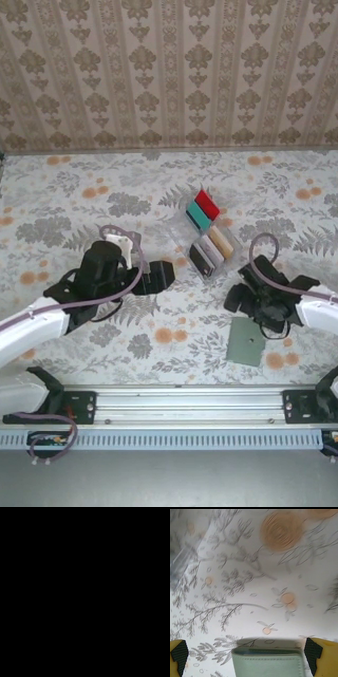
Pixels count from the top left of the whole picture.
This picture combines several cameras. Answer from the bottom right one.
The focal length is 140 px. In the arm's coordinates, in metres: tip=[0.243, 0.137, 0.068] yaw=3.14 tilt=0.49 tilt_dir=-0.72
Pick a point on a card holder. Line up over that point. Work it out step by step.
Card holder: pixel (268, 663)
Going straight down, the gripper lands at: (266, 619)
Offset right in the image: about 0.004 m
Offset up in the image: about -0.045 m
Image right, in the arm's axes = (cos(yaw), sin(yaw)) = (cos(3.14), sin(3.14)) = (-1.000, 0.002)
Image up, in the arm's axes = (-sin(yaw), cos(yaw)) = (-0.002, -1.000)
Move = offset right * image right + offset up * image up = 0.004 * (-1.000, 0.002) + (-0.045) * (-0.002, -1.000) = (-0.004, 0.045) m
Target = tip + move = (0.243, 0.137) + (-0.004, 0.045) = (0.239, 0.182) m
Distance to move = sqrt((-0.004)^2 + 0.045^2) = 0.045 m
Lined up before moving (within 0.02 m)? 0.045 >= 0.02, so no
